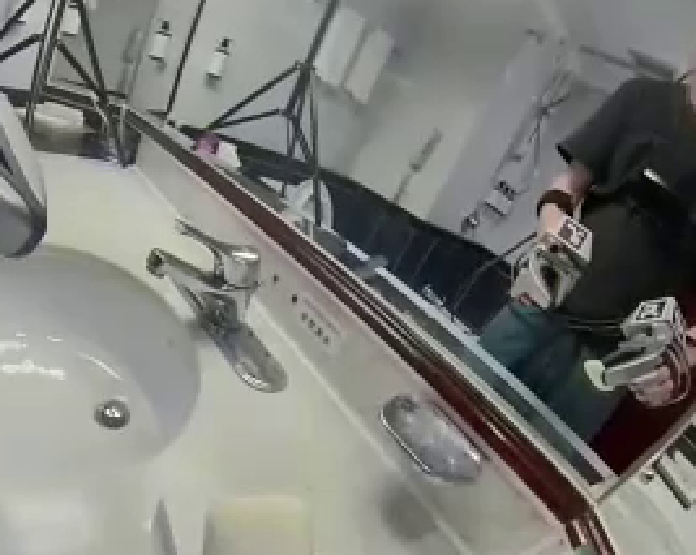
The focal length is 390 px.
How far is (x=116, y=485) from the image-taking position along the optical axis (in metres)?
0.233

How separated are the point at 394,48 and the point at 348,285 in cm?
202.2

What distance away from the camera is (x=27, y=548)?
0.155m

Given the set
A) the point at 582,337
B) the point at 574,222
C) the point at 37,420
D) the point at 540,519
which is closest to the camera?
the point at 540,519

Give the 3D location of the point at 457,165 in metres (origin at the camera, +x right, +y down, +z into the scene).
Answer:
(0.553, -0.567, 2.028)

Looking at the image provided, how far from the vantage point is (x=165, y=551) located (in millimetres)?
207

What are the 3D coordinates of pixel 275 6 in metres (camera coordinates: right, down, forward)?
(-0.256, -1.158, 1.546)

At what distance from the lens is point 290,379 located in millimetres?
473

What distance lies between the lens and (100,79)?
766 millimetres

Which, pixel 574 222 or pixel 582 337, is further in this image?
pixel 582 337

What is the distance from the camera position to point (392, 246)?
2182mm

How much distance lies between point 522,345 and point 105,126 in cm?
129.0

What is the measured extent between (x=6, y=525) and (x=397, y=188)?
7.064 feet

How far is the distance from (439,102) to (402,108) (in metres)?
0.202

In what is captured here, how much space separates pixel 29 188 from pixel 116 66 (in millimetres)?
1680

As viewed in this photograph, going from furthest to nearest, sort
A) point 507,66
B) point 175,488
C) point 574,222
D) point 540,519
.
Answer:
1. point 507,66
2. point 574,222
3. point 540,519
4. point 175,488

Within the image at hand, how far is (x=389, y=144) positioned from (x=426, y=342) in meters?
1.938

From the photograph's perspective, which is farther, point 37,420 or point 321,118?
point 321,118

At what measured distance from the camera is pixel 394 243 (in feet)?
7.127

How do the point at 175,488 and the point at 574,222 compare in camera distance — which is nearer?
the point at 175,488

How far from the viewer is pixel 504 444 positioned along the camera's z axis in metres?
0.349

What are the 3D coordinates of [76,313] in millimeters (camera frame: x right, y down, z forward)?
(-389, 40, 481)

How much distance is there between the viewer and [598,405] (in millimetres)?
860
